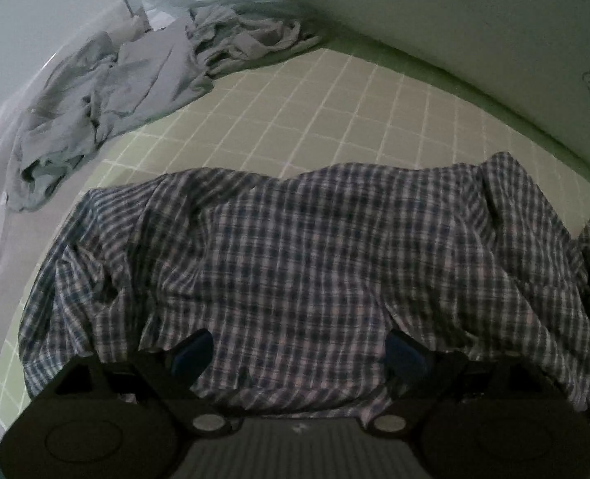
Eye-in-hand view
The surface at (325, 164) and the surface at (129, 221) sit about 17.6 centimetres from each other.
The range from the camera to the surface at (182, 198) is 21.6 centimetres.
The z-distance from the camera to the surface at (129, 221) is 20.4 centimetres.
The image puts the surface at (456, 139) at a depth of 29.7 centimetres.
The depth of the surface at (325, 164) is 28.1 centimetres.
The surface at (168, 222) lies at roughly 21.2 centimetres from the camera.
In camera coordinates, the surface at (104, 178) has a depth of 29.0 centimetres.
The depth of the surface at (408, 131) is 30.1 centimetres.
